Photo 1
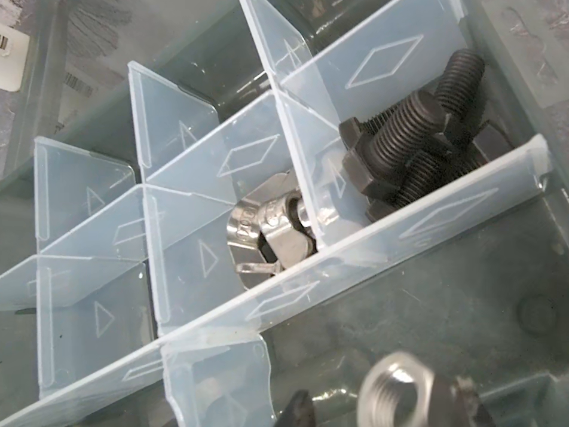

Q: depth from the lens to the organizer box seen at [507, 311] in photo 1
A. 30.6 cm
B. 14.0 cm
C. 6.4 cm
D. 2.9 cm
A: B
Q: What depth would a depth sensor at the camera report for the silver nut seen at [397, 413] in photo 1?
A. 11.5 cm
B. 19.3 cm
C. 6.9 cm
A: A
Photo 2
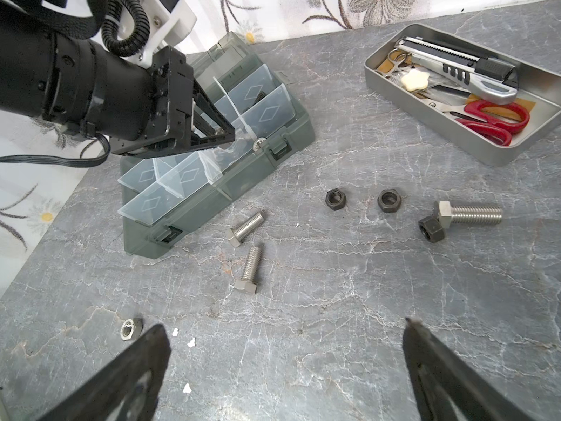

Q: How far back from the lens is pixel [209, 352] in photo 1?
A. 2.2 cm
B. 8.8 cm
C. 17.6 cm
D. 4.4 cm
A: C
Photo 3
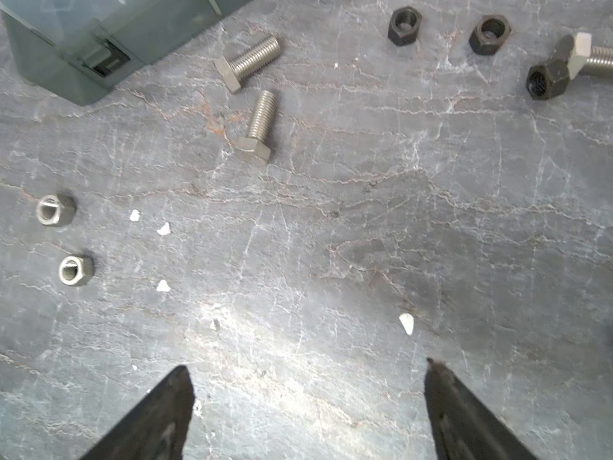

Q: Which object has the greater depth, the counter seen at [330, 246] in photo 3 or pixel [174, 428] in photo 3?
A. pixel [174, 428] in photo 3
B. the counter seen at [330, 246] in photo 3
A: B
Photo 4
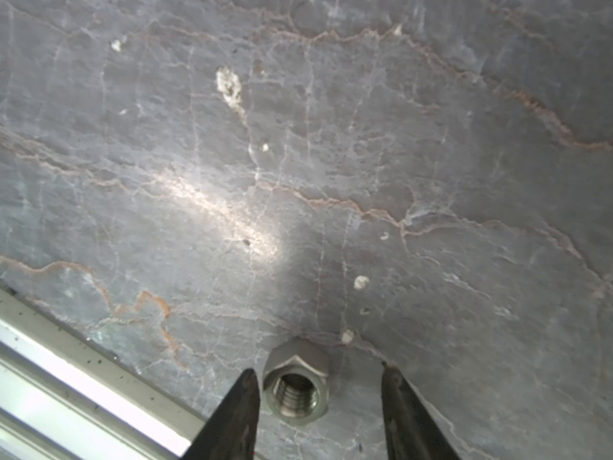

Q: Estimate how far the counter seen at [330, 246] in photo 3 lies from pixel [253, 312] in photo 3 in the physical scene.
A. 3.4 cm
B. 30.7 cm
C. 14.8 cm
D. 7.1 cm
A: D
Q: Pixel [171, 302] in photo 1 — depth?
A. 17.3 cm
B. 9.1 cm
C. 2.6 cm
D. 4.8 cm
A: A
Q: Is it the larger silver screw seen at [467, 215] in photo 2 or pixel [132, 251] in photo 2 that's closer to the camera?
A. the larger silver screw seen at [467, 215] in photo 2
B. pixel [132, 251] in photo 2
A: A
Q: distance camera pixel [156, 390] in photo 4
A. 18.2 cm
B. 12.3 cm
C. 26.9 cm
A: B
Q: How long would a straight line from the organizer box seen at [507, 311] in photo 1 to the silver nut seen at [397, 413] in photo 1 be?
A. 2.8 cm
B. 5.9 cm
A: B
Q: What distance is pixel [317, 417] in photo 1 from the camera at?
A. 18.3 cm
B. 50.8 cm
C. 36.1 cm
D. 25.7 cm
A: A
